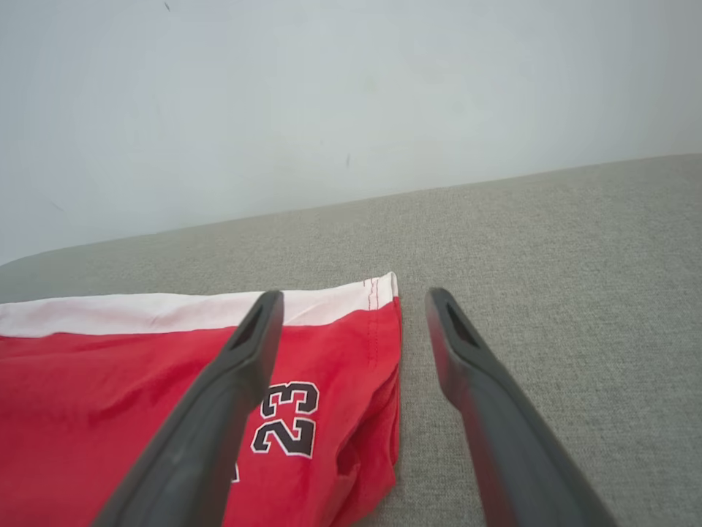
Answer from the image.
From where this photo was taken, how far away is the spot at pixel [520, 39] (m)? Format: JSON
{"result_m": 0.401}
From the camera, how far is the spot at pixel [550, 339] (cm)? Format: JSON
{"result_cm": 18.5}
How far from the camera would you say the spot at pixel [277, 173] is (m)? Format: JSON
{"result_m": 0.548}
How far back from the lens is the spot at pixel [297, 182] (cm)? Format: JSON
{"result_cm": 55.2}
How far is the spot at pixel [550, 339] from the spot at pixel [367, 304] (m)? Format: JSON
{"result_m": 0.102}
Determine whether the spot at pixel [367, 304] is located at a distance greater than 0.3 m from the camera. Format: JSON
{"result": false}
